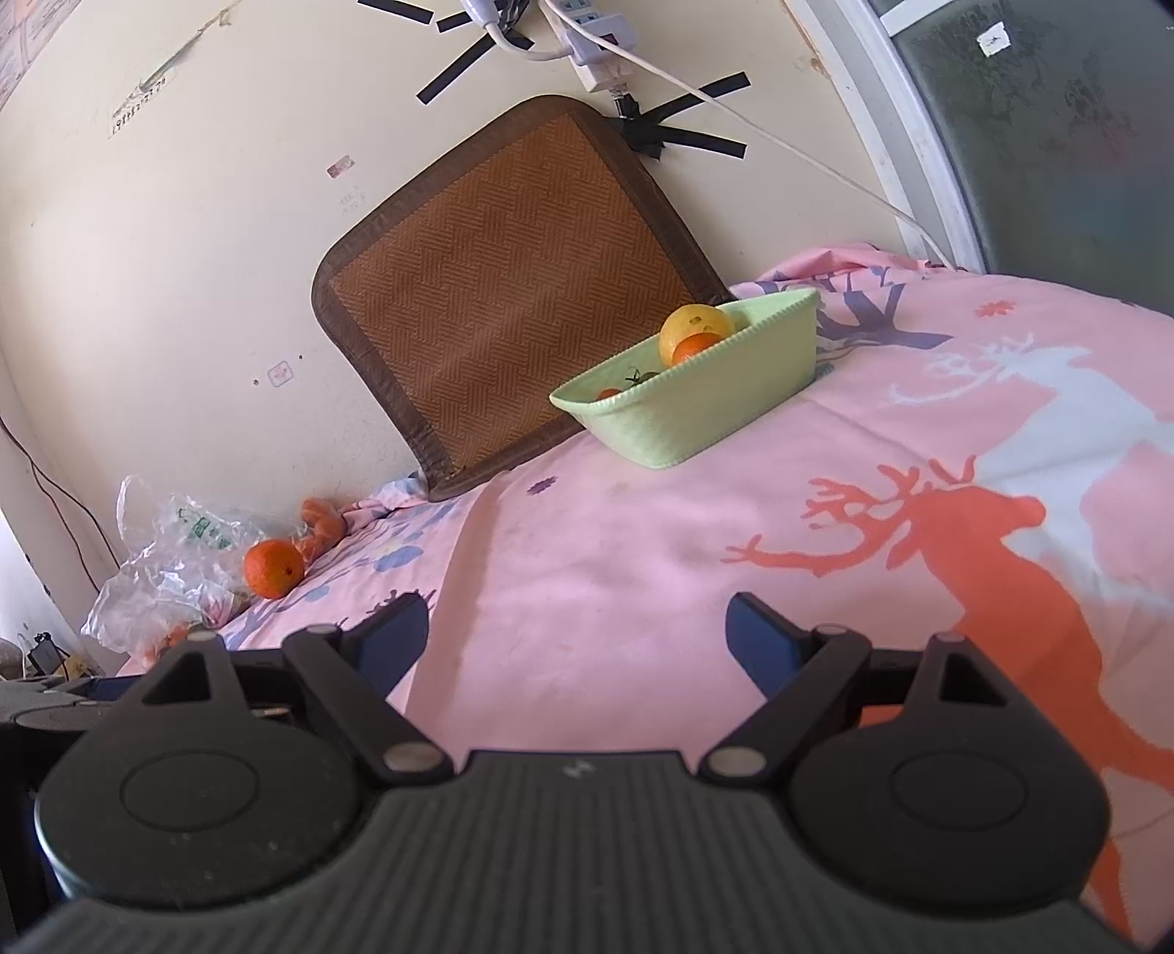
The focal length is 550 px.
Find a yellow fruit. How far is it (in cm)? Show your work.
Location: (690, 319)
Opposite edges: (658, 345), (723, 312)
Span in pixels = √((723 − 658)² + (345 − 312)²) = 73 px
Actual span ≈ 5.8 cm
Depth = focal length × actual span ÷ span in pixels = 550 × 5.8 ÷ 73 = 43.7 cm
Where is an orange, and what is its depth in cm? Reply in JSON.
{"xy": [275, 568], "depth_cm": 49.2}
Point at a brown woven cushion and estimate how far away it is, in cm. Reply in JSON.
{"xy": [536, 253], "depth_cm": 54.3}
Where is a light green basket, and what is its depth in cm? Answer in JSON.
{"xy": [666, 419], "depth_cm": 30.1}
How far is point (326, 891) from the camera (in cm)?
3.2
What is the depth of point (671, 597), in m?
0.209
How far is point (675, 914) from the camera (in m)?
0.032
